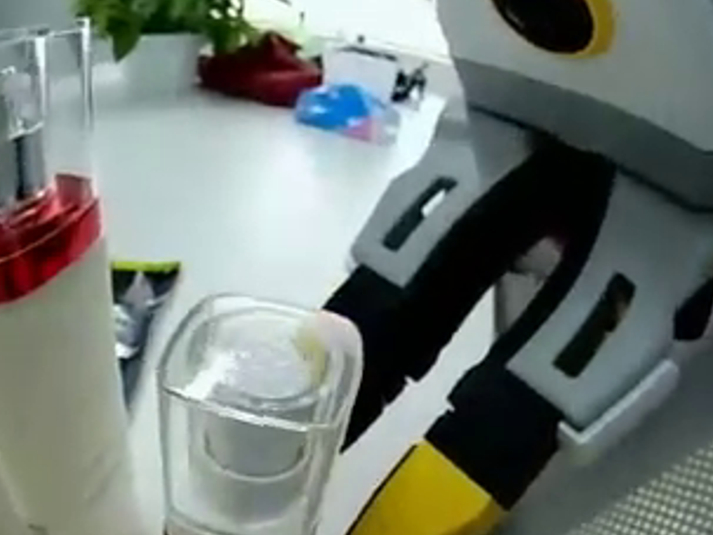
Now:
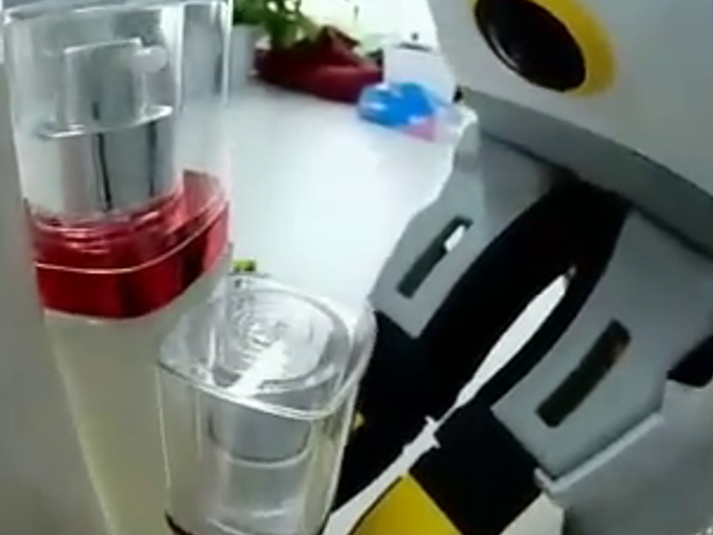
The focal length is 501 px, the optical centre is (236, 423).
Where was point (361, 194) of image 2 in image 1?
[291, 194]
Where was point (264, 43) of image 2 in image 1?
[208, 50]
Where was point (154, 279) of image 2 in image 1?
[25, 266]
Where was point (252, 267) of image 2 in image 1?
[180, 269]
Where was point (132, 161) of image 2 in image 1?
[8, 169]
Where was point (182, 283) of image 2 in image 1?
[54, 269]
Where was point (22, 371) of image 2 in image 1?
out of view
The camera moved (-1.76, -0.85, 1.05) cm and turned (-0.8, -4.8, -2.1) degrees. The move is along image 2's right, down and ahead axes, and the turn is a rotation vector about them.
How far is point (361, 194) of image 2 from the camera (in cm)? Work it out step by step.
Match in image 1: (291, 194)
Lens distortion: too large to triangulate
Depth by eye ≈ 40.5 cm
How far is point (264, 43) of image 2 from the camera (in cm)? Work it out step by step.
Match in image 1: (208, 50)
Lens distortion: too large to triangulate
Depth by eye ≈ 74.8 cm
